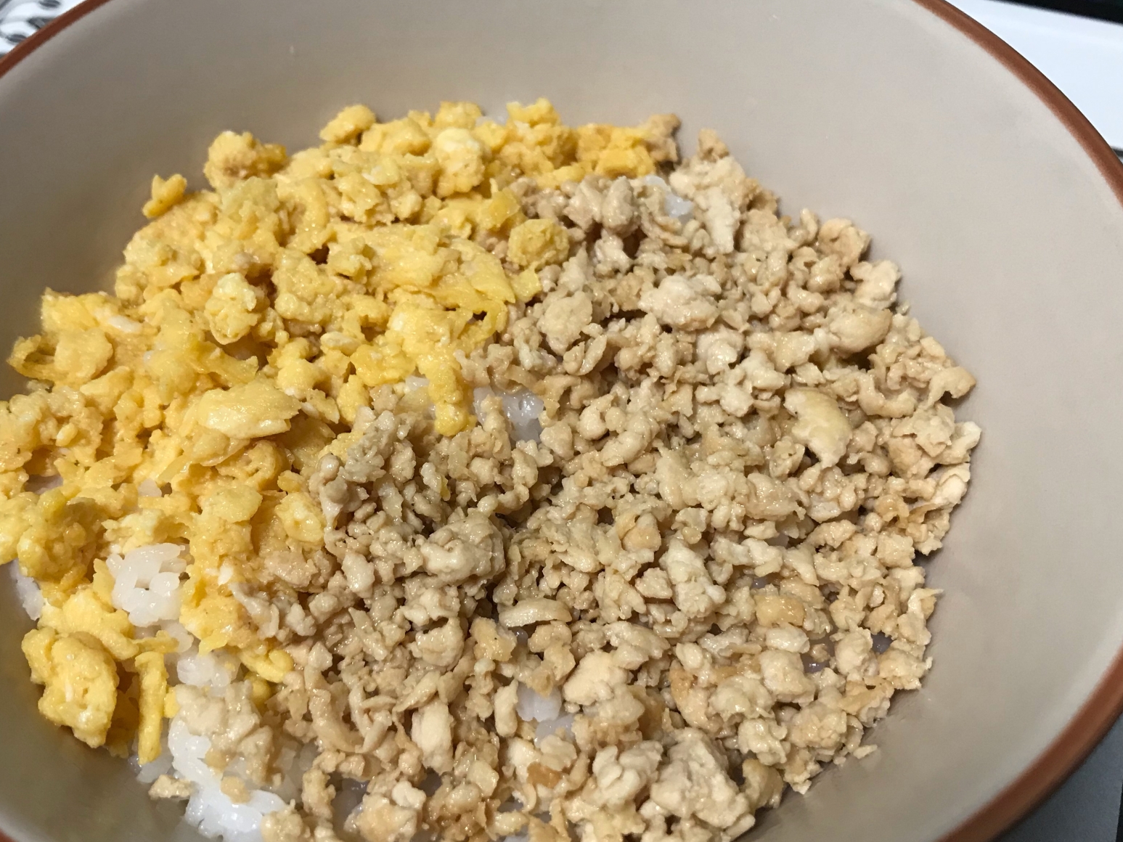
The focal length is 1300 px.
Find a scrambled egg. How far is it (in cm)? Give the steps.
Pixel: (254, 373)
Endpoints: (22, 646), (538, 100)
Span in the image = √((538 - 22)² + (646 - 100)²) = 751 px
Physical span ≈ 9.0 cm
Depth = focal length · physical span / span in the image = 1300 · 9.0 / 751 = 15.6 cm
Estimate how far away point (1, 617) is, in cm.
14.5
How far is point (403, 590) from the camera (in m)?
0.142
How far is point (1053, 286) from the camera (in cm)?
14.1
